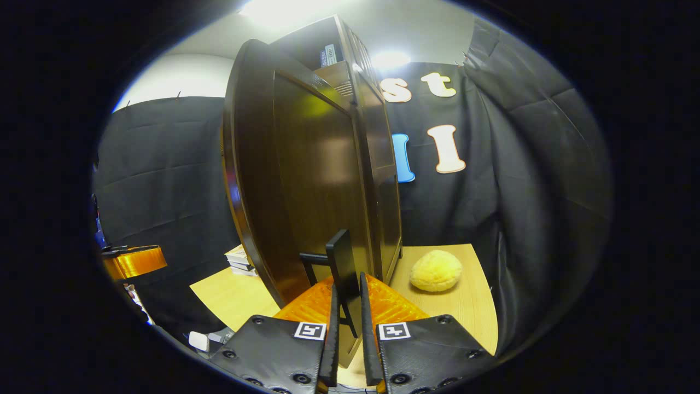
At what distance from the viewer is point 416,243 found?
3.282ft

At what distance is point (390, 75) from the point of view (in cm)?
87.0

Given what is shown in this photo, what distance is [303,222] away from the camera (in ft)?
0.445

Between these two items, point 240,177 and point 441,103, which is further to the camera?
point 441,103

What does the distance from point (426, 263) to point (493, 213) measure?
607 mm

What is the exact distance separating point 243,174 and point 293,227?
0.058 m

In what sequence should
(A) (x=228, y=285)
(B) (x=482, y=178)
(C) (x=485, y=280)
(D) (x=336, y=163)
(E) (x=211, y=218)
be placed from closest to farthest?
(D) (x=336, y=163) → (C) (x=485, y=280) → (A) (x=228, y=285) → (B) (x=482, y=178) → (E) (x=211, y=218)

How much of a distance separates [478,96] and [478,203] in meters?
0.759

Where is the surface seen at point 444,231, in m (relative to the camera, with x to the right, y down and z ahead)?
(0.549, 0.200, 0.926)

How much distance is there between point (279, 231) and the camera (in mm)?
108

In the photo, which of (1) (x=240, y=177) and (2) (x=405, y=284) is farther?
(2) (x=405, y=284)

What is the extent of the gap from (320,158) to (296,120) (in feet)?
0.179

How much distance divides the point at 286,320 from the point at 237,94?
14.1cm

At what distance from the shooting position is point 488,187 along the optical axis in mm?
757

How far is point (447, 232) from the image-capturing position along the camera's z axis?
0.923 metres

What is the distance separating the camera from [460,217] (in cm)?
87.4

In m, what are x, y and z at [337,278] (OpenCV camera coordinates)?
(-0.009, 0.057, 0.104)

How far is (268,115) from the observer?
0.097 m

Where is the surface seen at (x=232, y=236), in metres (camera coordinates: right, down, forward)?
(-0.999, 0.336, 1.206)

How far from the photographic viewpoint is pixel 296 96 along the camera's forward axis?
4.92 inches

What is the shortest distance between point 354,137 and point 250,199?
0.834ft

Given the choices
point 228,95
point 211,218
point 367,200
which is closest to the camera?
point 228,95

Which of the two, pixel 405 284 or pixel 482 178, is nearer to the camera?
pixel 405 284
